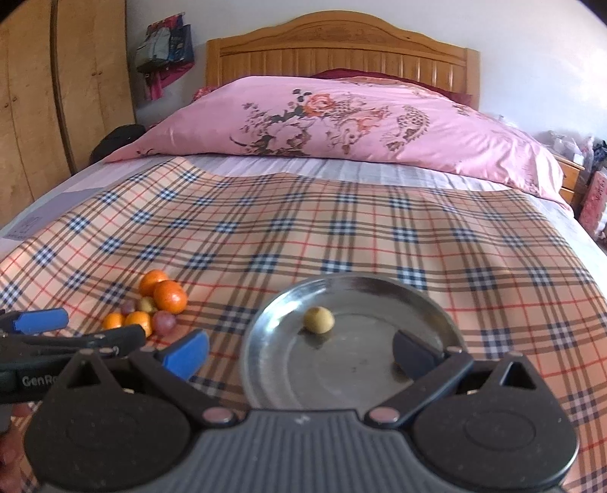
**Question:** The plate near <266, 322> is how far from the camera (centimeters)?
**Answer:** around 28.0 centimeters

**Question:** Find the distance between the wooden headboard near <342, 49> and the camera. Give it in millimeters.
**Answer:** around 1495 millimeters

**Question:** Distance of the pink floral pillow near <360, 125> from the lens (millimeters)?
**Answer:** around 739 millimeters

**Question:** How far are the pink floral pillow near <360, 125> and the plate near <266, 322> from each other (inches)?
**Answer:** around 27.0 inches

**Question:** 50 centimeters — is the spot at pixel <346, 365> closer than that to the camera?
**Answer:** yes

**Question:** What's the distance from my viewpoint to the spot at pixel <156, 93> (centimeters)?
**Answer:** around 186.1 centimeters

